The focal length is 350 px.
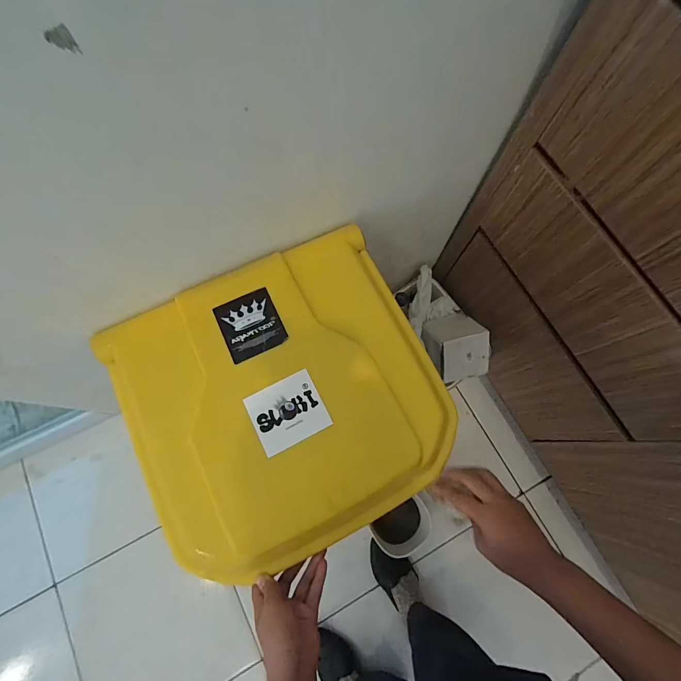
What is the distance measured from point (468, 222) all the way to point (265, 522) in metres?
0.673

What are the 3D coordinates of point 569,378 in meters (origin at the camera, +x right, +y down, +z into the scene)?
(0.455, 0.075, 0.687)

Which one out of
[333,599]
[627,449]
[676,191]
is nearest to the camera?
[676,191]

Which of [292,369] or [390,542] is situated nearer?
[292,369]

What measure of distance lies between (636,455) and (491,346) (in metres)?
0.348

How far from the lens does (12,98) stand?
0.521 meters

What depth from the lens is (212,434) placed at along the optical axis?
0.438m

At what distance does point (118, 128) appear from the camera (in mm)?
705

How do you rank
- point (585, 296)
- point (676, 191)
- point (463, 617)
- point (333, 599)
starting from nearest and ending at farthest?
point (676, 191)
point (585, 296)
point (463, 617)
point (333, 599)

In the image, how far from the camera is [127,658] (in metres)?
0.877

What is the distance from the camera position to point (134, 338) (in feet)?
1.564

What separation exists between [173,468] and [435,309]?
69.3cm

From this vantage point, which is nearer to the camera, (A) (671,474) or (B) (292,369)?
(B) (292,369)

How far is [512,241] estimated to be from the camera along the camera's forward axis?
25.35 inches

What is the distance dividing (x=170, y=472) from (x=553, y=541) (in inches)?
40.09

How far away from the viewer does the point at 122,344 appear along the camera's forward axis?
0.481 m

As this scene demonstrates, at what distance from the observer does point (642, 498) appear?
67.9 cm

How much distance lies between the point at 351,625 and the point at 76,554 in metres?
0.748

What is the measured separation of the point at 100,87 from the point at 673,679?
3.638ft

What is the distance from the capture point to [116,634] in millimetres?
886

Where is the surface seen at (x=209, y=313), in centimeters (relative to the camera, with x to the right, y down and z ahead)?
(-18.3, -3.7, 48.0)

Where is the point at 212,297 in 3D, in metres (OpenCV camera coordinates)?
(-0.181, -0.061, 0.488)

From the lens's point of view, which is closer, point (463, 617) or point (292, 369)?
point (292, 369)
